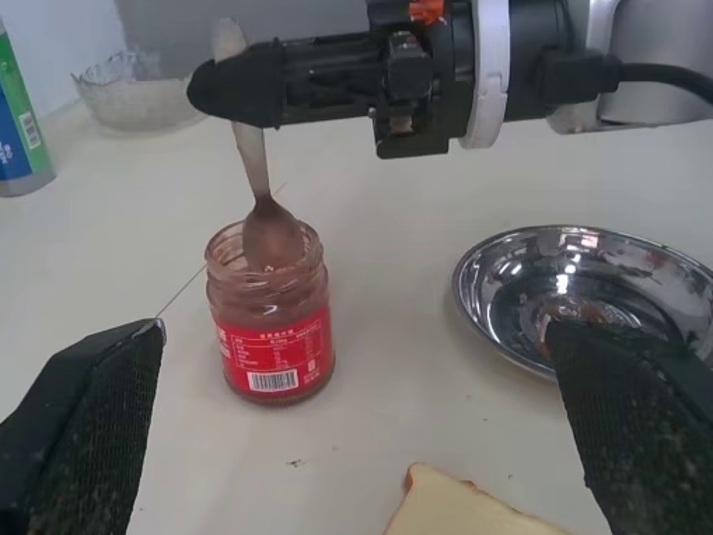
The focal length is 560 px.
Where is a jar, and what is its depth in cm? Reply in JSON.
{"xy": [271, 314], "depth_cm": 23.8}
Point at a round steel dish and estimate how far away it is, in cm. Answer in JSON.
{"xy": [525, 276], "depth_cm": 31.4}
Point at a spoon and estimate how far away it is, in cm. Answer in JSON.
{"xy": [271, 233], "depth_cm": 23.5}
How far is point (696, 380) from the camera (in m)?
0.068
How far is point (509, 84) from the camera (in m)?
0.186
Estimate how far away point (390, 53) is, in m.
0.177
